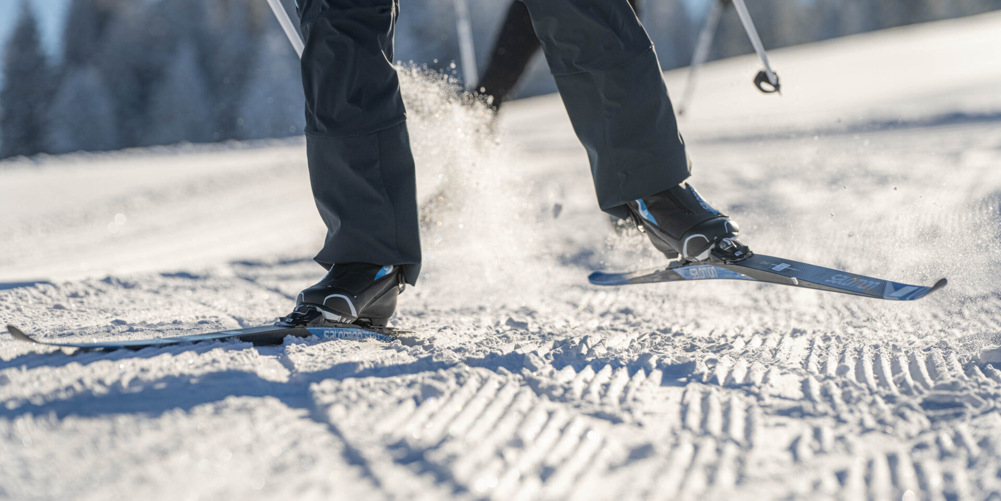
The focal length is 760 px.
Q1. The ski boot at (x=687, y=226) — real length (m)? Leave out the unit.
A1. 0.32

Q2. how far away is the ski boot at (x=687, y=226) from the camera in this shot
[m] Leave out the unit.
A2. 1.86

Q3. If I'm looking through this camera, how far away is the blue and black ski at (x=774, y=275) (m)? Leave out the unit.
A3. 1.80

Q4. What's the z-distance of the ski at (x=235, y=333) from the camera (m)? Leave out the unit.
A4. 1.60

